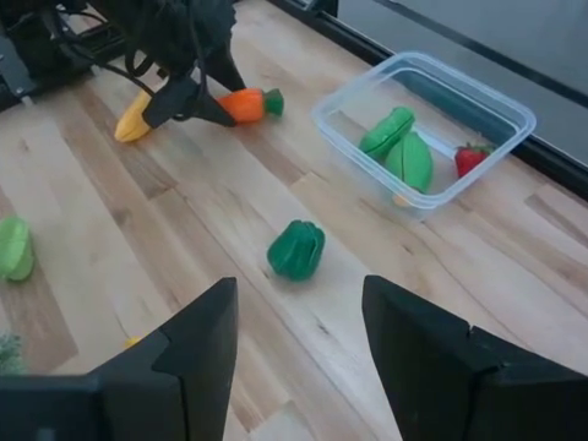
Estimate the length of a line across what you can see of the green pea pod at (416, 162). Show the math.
Physical size ≈ 4.6 cm
Opposite edges: (395, 146), (431, 173)
Apparent size = √((431 - 395)² + (173 - 146)²) = 45 px
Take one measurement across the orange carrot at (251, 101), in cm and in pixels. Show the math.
Physical size ≈ 3.9 cm
Opposite edges: (251, 88), (251, 121)
Apparent size = 121 - 88 = 33 px
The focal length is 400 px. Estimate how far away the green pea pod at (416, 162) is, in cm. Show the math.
Depth = focal length × physical size / apparent size = 400 × 4.6 / 45 = 40.9 cm
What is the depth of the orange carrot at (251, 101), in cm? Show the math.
Depth = focal length × physical size / apparent size = 400 × 3.9 / 33 = 47.3 cm
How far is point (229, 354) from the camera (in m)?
0.09
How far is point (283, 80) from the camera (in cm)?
55.6
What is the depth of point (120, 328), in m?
0.37
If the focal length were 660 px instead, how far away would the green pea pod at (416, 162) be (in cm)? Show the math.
Depth = focal length × physical size / apparent size = 660 × 4.6 / 45 = 67.5 cm
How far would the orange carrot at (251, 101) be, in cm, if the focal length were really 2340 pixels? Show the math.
Depth = focal length × physical size / apparent size = 2340 × 3.9 / 33 = 276.5 cm
